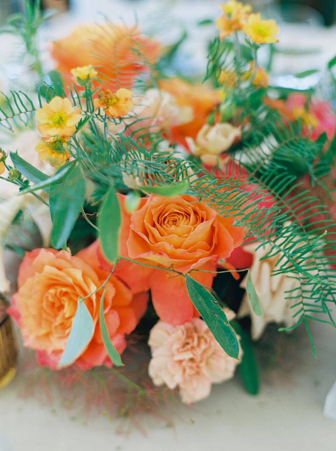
the orange rose at column 174, row 249 aperture needed: 7.9 cm.
distance from camera to the blurred white flower at column 269, row 291: 43.7 cm.
gripper opening for the pink flower at column 189, row 359: 7.0 cm.
true length of the blurred orange flower at column 106, row 53: 10.5 cm.
the orange rose at column 174, row 249 z-depth: 37.0 cm.
farthest of the blurred orange flower at column 106, row 53 and the pink flower at column 189, row 359: The blurred orange flower.
